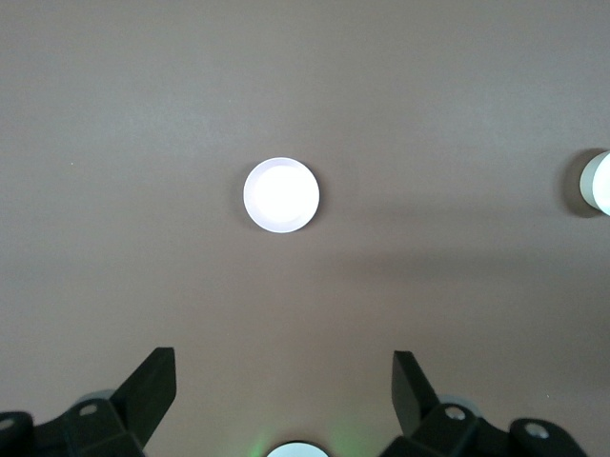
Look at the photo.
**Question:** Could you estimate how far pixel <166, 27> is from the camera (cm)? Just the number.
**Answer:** 58.0

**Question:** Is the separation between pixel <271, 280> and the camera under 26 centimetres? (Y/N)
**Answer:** N

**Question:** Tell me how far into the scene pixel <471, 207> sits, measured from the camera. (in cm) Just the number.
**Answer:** 63.1

